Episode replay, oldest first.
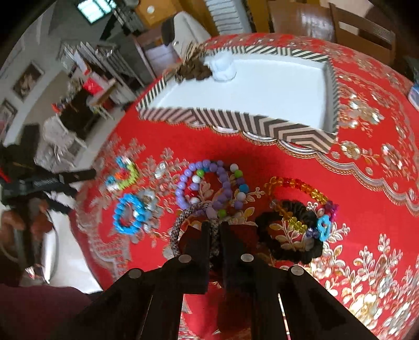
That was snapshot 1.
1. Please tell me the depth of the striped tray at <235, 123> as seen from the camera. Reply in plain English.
The distance between the lens and the striped tray at <235, 123> is 18.6 cm.
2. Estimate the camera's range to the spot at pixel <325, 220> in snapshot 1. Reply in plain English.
The spot at pixel <325, 220> in snapshot 1 sits 11.2 cm from the camera.
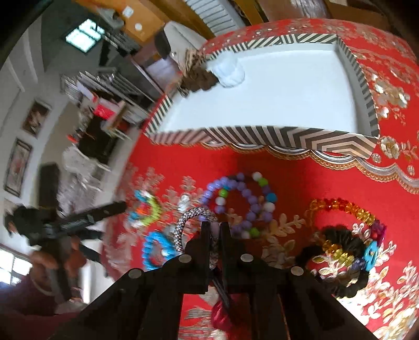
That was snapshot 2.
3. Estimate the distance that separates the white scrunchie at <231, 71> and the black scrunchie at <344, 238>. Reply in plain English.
Going straight from the white scrunchie at <231, 71> to the black scrunchie at <344, 238> covers 26.0 cm.
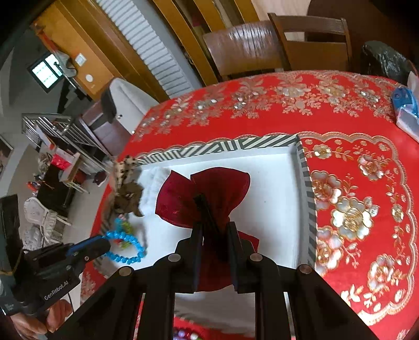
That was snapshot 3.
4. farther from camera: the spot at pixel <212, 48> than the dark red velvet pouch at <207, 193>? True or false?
True
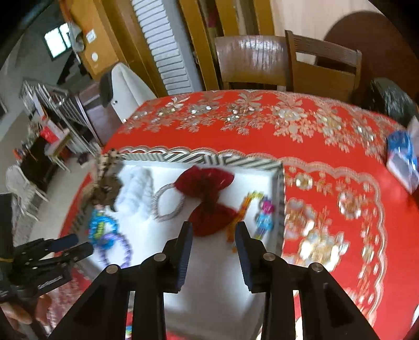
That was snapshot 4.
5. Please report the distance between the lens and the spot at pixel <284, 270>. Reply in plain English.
The distance between the lens and the spot at pixel <284, 270> is 6.2 cm.
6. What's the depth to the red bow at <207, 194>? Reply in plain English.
The range from the camera to the red bow at <207, 194> is 20.9 cm.
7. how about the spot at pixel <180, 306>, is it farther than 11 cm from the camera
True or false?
True
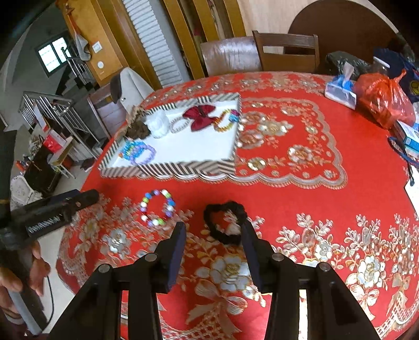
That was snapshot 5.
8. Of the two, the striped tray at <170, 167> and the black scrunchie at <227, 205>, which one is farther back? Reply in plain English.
Of the two, the striped tray at <170, 167> and the black scrunchie at <227, 205>, the farther is the striped tray.
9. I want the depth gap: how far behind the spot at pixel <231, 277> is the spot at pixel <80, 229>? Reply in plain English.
The spot at pixel <80, 229> sits deeper in the scene than the spot at pixel <231, 277>, by 10.8 cm.
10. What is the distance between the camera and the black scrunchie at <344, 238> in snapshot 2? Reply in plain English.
Seen from the camera, the black scrunchie at <344, 238> in snapshot 2 lies at a depth of 8.9 cm.
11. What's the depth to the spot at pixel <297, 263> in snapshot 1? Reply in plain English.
The spot at pixel <297, 263> in snapshot 1 has a depth from the camera of 11.7 cm.
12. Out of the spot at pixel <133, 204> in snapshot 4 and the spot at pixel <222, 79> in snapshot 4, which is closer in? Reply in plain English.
Of the two, the spot at pixel <133, 204> in snapshot 4 and the spot at pixel <222, 79> in snapshot 4, the one nearest the camera is the spot at pixel <133, 204> in snapshot 4.
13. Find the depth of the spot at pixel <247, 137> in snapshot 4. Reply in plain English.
The camera is separated from the spot at pixel <247, 137> in snapshot 4 by 28.0 cm.
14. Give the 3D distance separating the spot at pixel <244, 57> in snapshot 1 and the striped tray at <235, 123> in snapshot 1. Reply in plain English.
The straight-line distance between the spot at pixel <244, 57> in snapshot 1 and the striped tray at <235, 123> in snapshot 1 is 23.2 cm.
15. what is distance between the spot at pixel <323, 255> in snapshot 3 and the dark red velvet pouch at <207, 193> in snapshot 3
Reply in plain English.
From the spot at pixel <323, 255> in snapshot 3 to the dark red velvet pouch at <207, 193> in snapshot 3 it is 14.7 cm.
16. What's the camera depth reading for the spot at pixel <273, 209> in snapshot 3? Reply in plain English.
From the look of it, the spot at pixel <273, 209> in snapshot 3 is 18.3 cm from the camera.
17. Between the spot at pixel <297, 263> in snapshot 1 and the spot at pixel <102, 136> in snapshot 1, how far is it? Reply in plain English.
The 3D distance between the spot at pixel <102, 136> in snapshot 1 and the spot at pixel <297, 263> in snapshot 1 comes to 279.3 cm.
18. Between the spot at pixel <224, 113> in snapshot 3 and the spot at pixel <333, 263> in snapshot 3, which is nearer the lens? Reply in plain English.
Out of the spot at pixel <333, 263> in snapshot 3 and the spot at pixel <224, 113> in snapshot 3, closest to the camera is the spot at pixel <333, 263> in snapshot 3.
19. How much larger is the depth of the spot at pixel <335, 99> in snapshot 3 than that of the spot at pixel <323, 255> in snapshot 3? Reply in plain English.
Relative to the spot at pixel <323, 255> in snapshot 3, the spot at pixel <335, 99> in snapshot 3 is further back by 8.6 cm.
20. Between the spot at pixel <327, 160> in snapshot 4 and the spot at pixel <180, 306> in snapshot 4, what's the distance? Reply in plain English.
The real-world distance between the spot at pixel <327, 160> in snapshot 4 and the spot at pixel <180, 306> in snapshot 4 is approximately 31.0 cm.
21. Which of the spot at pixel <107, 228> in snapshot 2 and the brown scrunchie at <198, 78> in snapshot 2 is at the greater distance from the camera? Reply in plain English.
Checking the spot at pixel <107, 228> in snapshot 2 against the brown scrunchie at <198, 78> in snapshot 2, the farther from the camera turns out to be the spot at pixel <107, 228> in snapshot 2.
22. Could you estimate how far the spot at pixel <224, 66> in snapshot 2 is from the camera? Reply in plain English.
The camera is separated from the spot at pixel <224, 66> in snapshot 2 by 19.8 cm.
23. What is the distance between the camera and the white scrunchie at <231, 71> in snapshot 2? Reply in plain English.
The white scrunchie at <231, 71> in snapshot 2 lies at roughly 20.6 cm from the camera.
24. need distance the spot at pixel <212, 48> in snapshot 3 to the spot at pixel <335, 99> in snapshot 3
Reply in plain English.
From the spot at pixel <212, 48> in snapshot 3 to the spot at pixel <335, 99> in snapshot 3 it is 67.7 cm.
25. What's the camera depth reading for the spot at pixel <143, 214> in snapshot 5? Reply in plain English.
The depth at the spot at pixel <143, 214> in snapshot 5 is 26.0 cm.
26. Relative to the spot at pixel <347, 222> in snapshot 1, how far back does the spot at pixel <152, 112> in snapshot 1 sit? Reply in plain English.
From the viewpoint, the spot at pixel <152, 112> in snapshot 1 is farther than the spot at pixel <347, 222> in snapshot 1 by approximately 13.4 cm.
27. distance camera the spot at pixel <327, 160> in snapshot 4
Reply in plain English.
The spot at pixel <327, 160> in snapshot 4 lies at roughly 22.2 cm from the camera.
